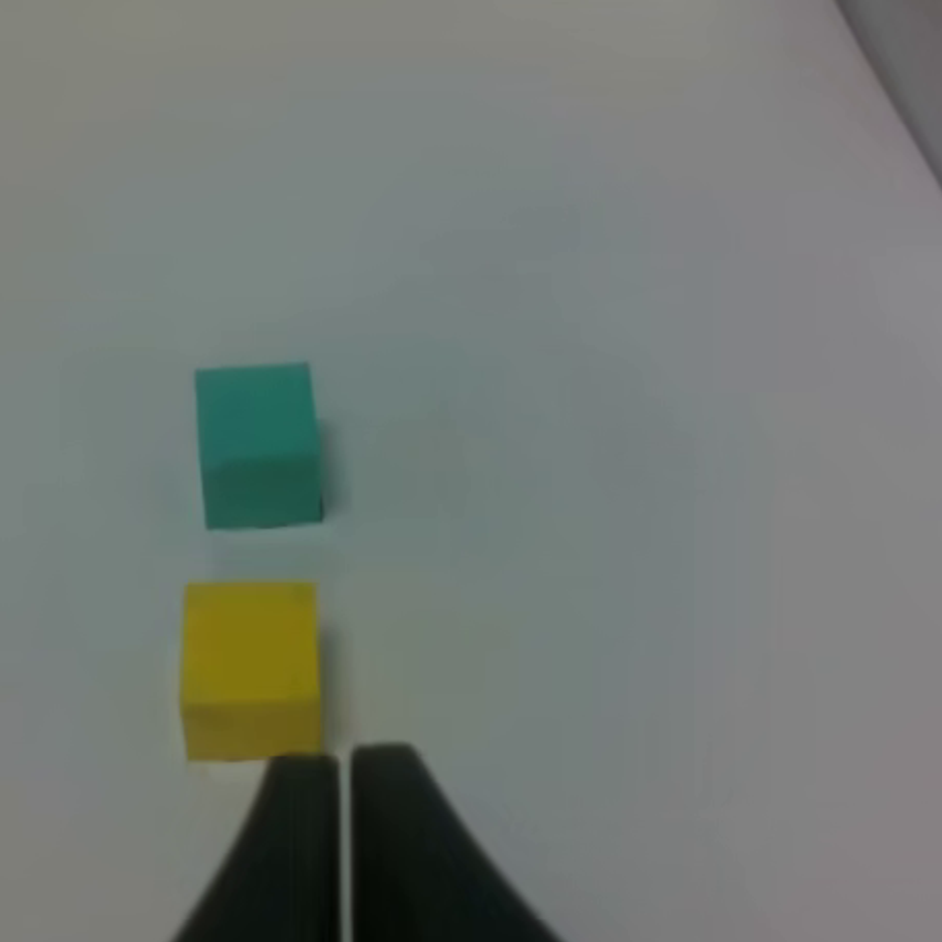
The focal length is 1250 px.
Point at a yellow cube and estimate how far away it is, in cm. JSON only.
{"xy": [250, 666], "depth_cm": 36.3}
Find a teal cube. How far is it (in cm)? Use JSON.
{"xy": [257, 443], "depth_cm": 41.4}
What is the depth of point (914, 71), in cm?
58.5
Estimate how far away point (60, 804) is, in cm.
37.8
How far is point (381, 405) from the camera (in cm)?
47.8
